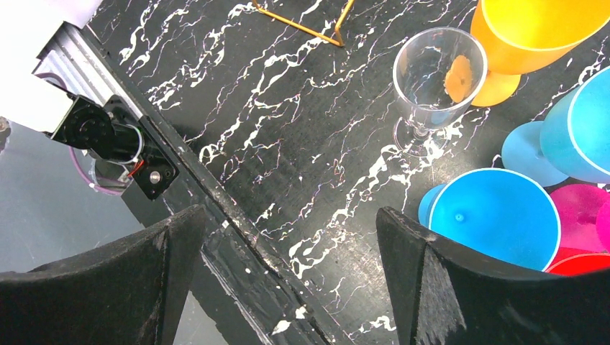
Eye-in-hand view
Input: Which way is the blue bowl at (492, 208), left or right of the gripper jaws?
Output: Easy: right.
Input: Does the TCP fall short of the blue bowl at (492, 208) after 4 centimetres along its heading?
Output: yes
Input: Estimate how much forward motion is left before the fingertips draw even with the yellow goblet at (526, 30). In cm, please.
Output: It's 20.3 centimetres.
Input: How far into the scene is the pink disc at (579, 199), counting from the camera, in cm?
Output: Roughly 33.2 centimetres.
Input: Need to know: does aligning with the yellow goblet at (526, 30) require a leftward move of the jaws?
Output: no
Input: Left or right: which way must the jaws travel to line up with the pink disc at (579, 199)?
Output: Right, that's it.
